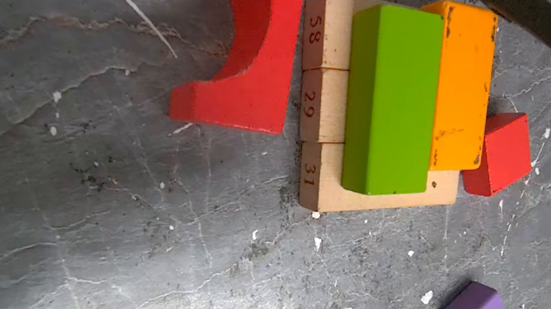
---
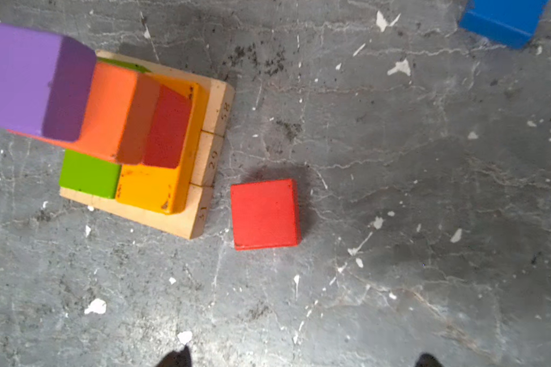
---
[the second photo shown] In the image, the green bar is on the left.
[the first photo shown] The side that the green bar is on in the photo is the right.
